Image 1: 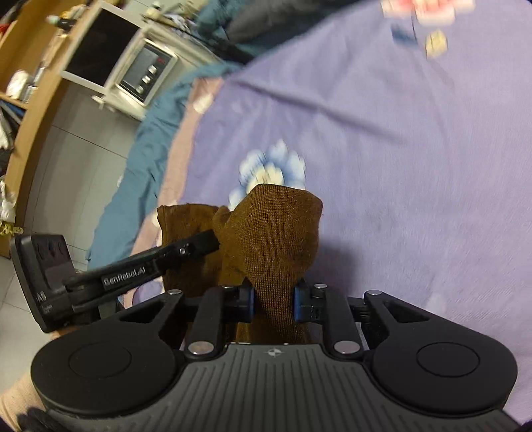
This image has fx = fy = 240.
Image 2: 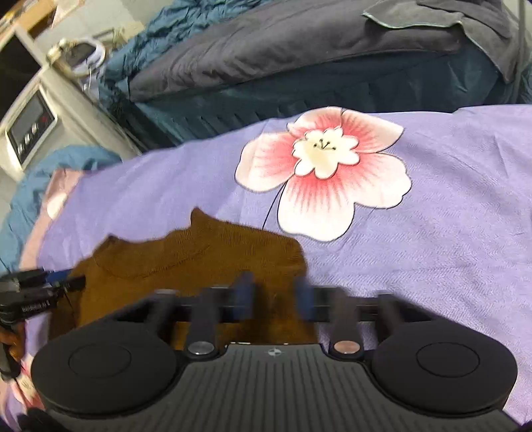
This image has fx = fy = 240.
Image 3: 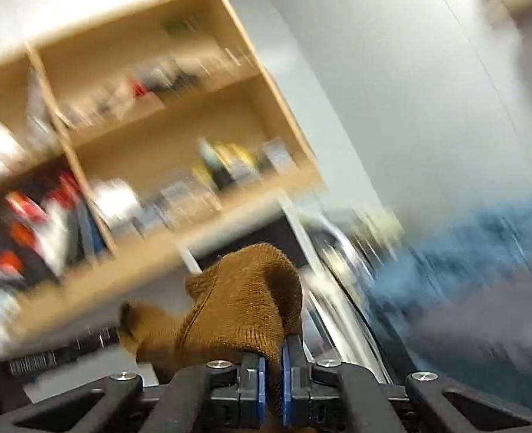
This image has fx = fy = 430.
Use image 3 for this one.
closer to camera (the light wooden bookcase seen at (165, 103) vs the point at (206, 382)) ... The point at (206, 382)
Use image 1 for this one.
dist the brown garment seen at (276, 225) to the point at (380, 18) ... 40.1 cm
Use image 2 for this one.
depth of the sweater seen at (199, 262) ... 17.9 cm
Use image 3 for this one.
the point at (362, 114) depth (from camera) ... 237.5 cm
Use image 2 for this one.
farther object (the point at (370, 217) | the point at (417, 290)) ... The point at (370, 217)
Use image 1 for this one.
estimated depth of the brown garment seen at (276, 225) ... 12.2 cm
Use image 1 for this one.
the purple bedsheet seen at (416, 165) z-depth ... 20.1 cm
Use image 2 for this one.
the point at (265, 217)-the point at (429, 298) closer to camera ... The point at (429, 298)
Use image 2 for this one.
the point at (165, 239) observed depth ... 23.1 cm
